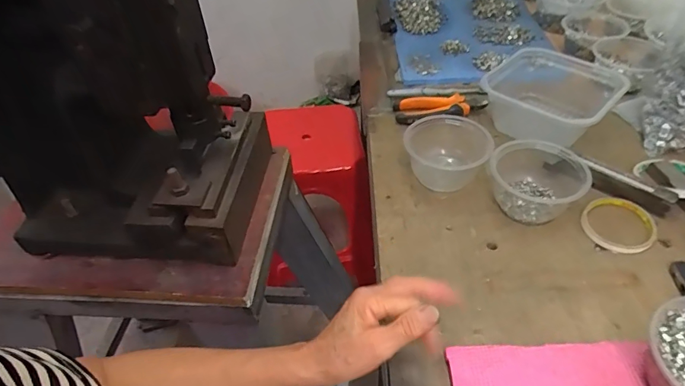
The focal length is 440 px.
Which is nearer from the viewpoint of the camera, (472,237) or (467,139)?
(472,237)

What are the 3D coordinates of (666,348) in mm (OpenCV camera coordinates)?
(274, 131, 361)

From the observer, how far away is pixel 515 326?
452 millimetres

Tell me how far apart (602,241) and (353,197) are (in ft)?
2.06

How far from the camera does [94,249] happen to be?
0.57 meters

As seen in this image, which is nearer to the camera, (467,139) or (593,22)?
(467,139)

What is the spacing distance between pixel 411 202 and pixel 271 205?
20.4cm

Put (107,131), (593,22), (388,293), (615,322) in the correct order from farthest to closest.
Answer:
(593,22) → (107,131) → (615,322) → (388,293)

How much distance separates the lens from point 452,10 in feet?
3.20

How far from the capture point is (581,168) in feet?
1.74

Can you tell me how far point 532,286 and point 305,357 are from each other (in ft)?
0.89

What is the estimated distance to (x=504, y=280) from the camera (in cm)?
49.0

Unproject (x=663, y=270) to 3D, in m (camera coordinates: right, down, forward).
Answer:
(0.364, 0.088, 0.486)

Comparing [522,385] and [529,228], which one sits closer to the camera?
[522,385]

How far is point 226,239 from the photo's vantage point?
0.53 m

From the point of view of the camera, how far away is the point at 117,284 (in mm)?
553

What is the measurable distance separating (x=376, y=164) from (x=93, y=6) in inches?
15.29

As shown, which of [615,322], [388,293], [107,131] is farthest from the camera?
[107,131]

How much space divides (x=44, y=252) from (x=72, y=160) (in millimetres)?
132

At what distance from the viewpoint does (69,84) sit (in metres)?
0.47

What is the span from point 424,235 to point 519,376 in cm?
19.6

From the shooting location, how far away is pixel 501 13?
0.94 metres

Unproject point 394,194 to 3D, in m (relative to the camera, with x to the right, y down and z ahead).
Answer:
(0.071, 0.002, 0.594)
